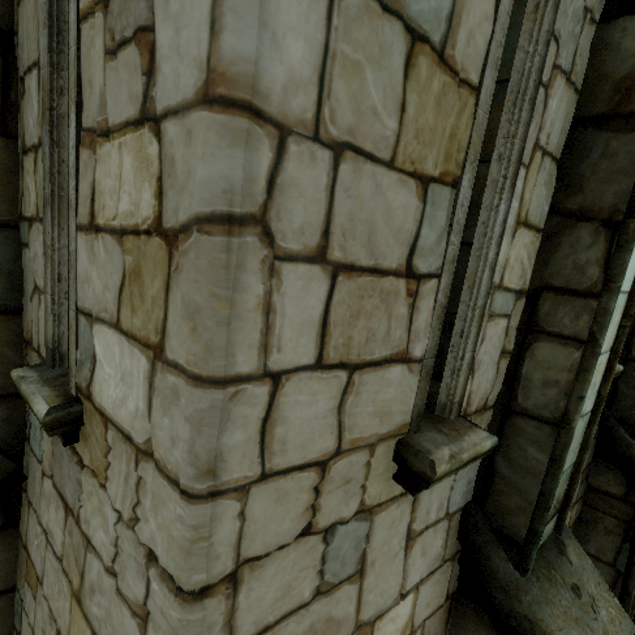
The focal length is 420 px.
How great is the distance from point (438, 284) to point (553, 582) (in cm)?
177

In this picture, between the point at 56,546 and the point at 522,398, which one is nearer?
the point at 56,546

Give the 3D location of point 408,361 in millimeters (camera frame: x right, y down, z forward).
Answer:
(294, 150, 1352)

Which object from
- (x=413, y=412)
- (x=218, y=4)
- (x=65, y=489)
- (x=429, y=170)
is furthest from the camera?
(x=65, y=489)

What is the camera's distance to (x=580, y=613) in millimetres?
1978

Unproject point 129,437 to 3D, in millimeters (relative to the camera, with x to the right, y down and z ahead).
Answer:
(-495, 318, 1062)

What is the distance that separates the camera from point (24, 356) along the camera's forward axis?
1908mm

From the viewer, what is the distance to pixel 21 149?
5.95 feet

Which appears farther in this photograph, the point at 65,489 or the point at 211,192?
the point at 65,489

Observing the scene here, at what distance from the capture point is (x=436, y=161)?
3.92ft

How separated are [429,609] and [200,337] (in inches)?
75.1

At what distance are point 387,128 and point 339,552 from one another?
1.23 m

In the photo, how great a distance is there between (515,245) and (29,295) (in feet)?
6.81

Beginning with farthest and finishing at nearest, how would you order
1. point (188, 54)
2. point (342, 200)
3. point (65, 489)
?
1. point (65, 489)
2. point (342, 200)
3. point (188, 54)

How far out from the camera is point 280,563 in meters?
1.09

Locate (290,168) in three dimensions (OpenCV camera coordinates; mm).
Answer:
(-55, -287, 847)

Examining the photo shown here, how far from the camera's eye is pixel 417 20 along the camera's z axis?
40.3 inches

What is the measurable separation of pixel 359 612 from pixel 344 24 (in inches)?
69.3

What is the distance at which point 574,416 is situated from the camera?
5.89 ft

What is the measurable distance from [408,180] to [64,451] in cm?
153

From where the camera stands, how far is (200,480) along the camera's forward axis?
0.85m

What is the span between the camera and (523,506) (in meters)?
1.89

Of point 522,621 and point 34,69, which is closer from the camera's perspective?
point 34,69
